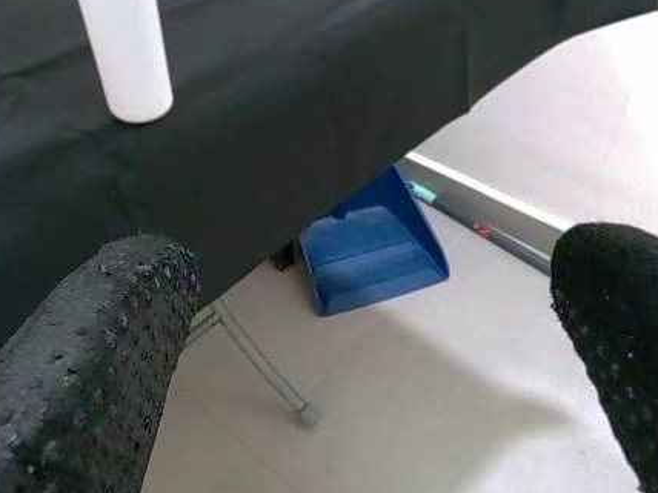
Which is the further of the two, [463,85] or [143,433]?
[463,85]

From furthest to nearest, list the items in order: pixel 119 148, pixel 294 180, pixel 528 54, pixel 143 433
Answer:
1. pixel 528 54
2. pixel 294 180
3. pixel 119 148
4. pixel 143 433

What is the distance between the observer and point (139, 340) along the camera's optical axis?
0.076 metres

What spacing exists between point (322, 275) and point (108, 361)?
1.075 meters

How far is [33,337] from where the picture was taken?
6.8 centimetres

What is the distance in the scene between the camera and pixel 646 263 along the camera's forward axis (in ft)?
0.272

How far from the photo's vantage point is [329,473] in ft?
2.958

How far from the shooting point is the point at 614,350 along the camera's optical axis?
84 millimetres

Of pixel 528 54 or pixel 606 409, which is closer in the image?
pixel 606 409

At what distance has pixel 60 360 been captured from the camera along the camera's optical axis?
0.065 metres

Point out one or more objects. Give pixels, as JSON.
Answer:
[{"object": "blue dustpan", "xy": [372, 249]}]

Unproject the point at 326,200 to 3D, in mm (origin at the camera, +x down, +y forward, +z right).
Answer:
(-27, 362, -2)

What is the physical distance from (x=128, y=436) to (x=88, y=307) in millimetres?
15

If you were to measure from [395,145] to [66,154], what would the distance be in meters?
0.209

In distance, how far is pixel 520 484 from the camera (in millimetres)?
893

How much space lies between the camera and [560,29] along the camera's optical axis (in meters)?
0.511

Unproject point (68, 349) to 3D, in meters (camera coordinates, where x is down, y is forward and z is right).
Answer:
(0.011, 0.066, -0.027)

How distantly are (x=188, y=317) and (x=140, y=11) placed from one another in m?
0.176
